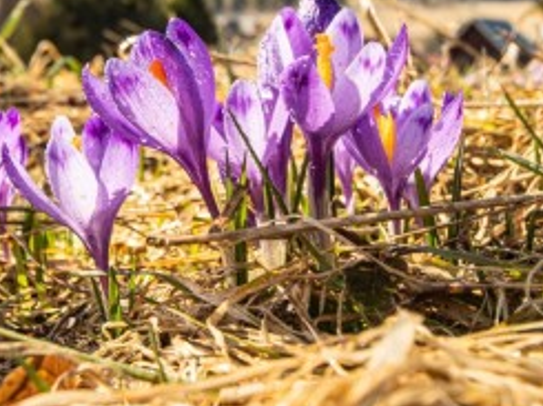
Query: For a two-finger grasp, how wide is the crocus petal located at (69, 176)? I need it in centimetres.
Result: 1.6 cm
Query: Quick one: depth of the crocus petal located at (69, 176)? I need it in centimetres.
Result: 51.3 cm
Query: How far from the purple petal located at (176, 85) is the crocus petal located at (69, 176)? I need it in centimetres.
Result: 5.5 cm
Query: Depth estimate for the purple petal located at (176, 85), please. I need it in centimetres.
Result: 49.9 cm
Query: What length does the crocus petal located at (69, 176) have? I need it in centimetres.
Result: 4.3 cm
